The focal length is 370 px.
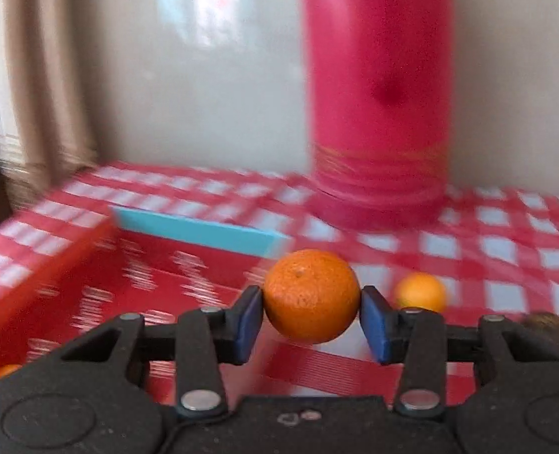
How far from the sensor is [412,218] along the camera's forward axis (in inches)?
12.97

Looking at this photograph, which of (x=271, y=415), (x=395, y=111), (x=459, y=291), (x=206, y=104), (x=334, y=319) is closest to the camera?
(x=271, y=415)

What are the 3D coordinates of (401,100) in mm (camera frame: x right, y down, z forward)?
(98, -102, 275)

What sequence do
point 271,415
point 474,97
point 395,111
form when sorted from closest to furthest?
point 271,415 → point 395,111 → point 474,97

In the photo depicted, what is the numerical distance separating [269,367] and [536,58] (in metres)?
0.418

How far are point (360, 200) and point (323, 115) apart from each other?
3.31 inches

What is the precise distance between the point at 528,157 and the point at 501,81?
3.96 inches

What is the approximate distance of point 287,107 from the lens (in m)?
0.475

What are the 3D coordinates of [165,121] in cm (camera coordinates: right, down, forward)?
(-18.9, -17.0, 57.0)

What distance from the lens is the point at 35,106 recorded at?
1.740ft

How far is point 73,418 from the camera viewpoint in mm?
49

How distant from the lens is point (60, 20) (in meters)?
0.487

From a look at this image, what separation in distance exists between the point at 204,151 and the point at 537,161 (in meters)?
0.476

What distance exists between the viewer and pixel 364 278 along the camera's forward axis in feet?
0.930

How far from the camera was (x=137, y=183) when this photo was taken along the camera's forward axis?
19.87 inches

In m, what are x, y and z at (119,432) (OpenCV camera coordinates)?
(-0.026, 0.033, 0.048)

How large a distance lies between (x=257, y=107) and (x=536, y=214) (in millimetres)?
380

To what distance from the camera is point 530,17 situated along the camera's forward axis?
295 mm

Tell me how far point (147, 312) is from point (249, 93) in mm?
338

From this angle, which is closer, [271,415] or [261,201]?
[271,415]

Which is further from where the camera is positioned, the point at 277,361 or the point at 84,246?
the point at 84,246

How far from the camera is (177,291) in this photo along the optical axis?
0.936ft

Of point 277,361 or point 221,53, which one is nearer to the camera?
point 277,361
